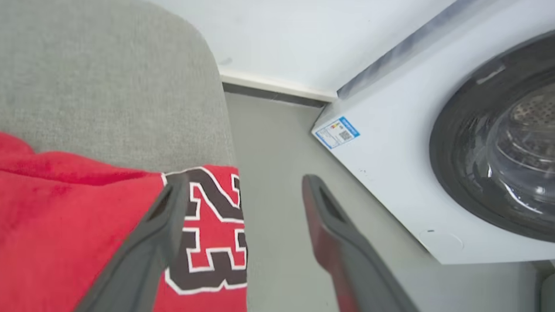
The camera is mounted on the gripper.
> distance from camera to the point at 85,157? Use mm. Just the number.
173
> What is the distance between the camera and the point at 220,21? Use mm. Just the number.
532
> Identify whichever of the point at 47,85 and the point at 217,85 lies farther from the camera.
point at 217,85
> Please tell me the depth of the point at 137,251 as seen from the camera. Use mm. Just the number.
68
